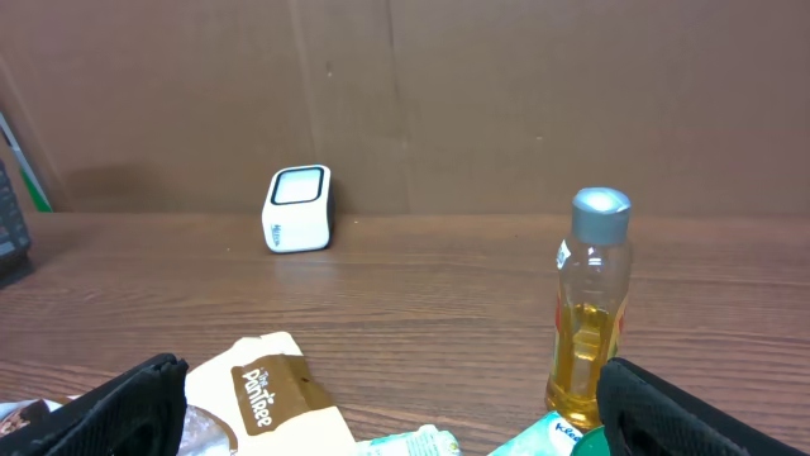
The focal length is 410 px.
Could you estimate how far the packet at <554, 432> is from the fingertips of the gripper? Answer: 20.5 cm
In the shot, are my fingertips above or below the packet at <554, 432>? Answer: above
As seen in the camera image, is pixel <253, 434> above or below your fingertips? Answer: below
